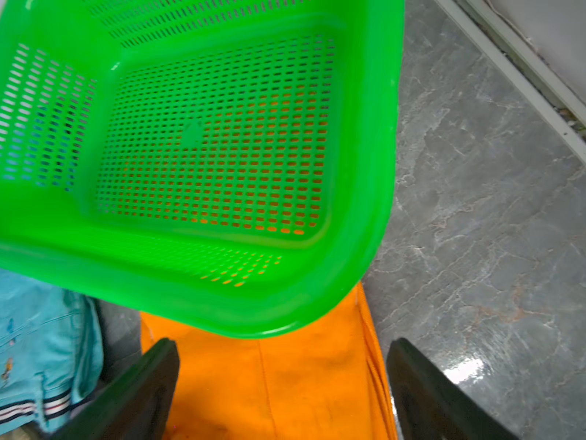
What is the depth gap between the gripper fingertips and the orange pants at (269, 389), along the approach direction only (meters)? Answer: 0.065 m
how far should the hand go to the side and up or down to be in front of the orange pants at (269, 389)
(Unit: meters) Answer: 0.008 m to the left and 0.131 m down
